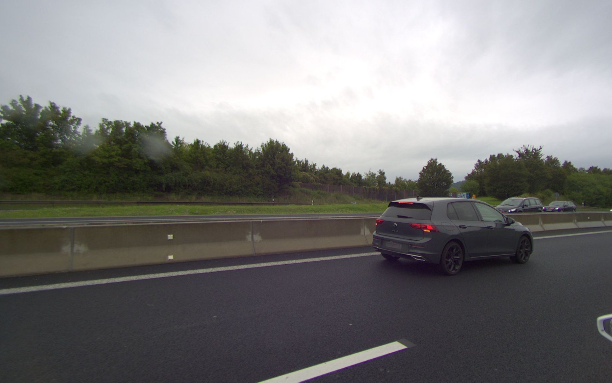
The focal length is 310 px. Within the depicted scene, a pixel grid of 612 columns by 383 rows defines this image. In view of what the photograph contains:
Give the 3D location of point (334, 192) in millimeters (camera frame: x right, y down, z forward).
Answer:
(5856, -175, 69884)

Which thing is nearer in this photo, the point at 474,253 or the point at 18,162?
the point at 474,253

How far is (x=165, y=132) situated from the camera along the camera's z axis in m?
48.9

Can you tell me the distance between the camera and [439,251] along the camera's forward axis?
5889mm

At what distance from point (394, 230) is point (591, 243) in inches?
360

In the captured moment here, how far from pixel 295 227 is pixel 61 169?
41.8m

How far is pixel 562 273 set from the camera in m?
6.24

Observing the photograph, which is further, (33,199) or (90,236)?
(33,199)

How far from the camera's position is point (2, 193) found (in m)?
33.5

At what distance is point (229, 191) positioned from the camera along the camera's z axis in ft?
169

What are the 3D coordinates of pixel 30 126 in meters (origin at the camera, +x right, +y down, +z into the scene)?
(-31.91, -7.45, 36.00)

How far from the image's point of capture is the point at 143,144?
45.1 metres

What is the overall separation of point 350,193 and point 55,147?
185ft

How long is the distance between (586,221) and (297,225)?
18.0 meters

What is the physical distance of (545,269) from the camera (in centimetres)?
658

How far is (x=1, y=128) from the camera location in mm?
35604

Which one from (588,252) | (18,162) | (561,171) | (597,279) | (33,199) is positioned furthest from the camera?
(561,171)

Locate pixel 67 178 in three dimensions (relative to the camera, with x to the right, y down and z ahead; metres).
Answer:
(-28.92, -1.74, 37.67)

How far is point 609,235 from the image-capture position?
12.6m

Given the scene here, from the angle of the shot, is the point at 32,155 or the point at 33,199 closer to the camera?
the point at 33,199

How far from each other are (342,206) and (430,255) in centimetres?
2610

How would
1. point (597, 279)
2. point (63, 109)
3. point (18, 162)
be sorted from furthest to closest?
point (63, 109), point (18, 162), point (597, 279)

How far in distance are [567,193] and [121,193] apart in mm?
80956
